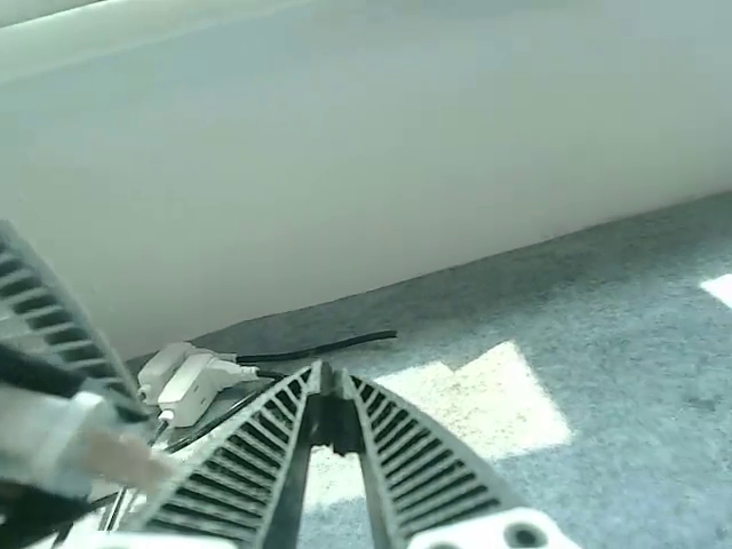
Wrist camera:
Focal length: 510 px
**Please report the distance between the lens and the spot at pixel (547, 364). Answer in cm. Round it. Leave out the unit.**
38

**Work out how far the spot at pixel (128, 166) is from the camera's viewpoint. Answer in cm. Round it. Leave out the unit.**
46

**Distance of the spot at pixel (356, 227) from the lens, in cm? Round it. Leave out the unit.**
51

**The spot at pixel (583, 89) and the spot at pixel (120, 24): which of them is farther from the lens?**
spot at pixel (583, 89)

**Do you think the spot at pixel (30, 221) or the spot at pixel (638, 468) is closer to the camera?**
spot at pixel (638, 468)

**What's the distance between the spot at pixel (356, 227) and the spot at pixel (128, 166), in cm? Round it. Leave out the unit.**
21

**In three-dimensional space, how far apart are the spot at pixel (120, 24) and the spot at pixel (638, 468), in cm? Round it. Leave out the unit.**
47

